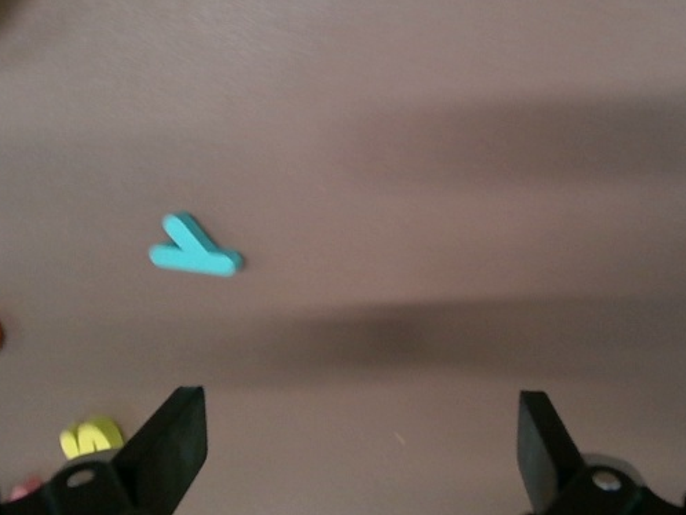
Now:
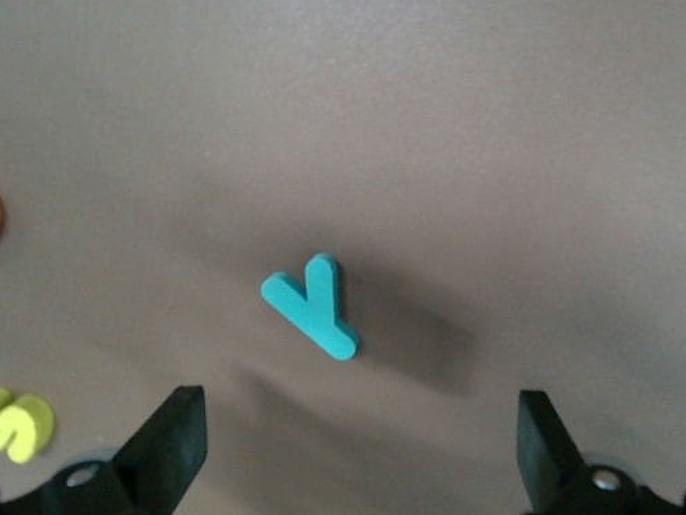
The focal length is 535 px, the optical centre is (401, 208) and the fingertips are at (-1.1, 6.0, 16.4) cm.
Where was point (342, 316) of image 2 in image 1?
[216, 245]
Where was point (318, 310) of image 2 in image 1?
[195, 252]
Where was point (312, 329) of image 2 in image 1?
[200, 267]
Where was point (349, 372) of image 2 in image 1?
[243, 281]
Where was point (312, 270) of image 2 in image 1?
[171, 229]
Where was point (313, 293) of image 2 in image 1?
[183, 244]
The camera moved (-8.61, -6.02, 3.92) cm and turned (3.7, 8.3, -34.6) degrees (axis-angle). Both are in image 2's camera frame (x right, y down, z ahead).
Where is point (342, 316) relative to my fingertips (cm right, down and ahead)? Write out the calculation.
In image 1: (216, 245)
Lens distortion: small
Without the rotation = (216, 245) rotated by (-3.7, -8.3, 34.6) degrees = (131, 139)
Parallax in x = 131 - 342 = -211 px
Pixels from centre = 131 - 401 = -270 px
Depth = (focal length * move right - pixels from centre * move ahead) / parallax = (535 * (-8.61) - (-270) * 3.92) / (-211) = (-4606.35 - (-1058.4)) / (-211) = -3547.95 / (-211) = 16.8 cm
Right of the camera = (x - centre x) * depth / focal length = (342 - 401) * 16.8 / 535 = -1.9 cm
Down from the camera = (y - centre y) * depth / focal length = (316 - 208) * 16.8 / 535 = 3.4 cm
Offset = (right, down, depth) - fingertips = (-1.9, 3.4, 16.8) - (-1.1, 6.0, 16.4) = (-0.8, -2.6, 0.4) cm
Is that point where the fingertips would close? no
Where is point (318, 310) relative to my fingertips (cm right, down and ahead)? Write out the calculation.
In image 1: (195, 252)
Lens distortion: small
Without the rotation = (195, 252) rotated by (-3.7, -8.3, 34.6) degrees = (107, 131)
Parallax in x = 107 - 318 = -211 px
Pixels from centre = 107 - 401 = -294 px
Depth = (focal length * move right - pixels from centre * move ahead) / parallax = (535 * (-8.61) - (-294) * 3.92) / (-211) = (-4606.35 - (-1152.48)) / (-211) = -3453.87 / (-211) = 16.4 cm
Right of the camera = (x - centre x) * depth / focal length = (318 - 401) * 16.4 / 535 = -2.5 cm
Down from the camera = (y - centre y) * depth / focal length = (310 - 208) * 16.4 / 535 = 3.1 cm
Offset = (right, down, depth) - fingertips = (-2.5, 3.1, 16.4) - (-1.1, 6.0, 16.4) = (-1.4, -2.9, 0.0) cm
Is that point where the fingertips would close? no
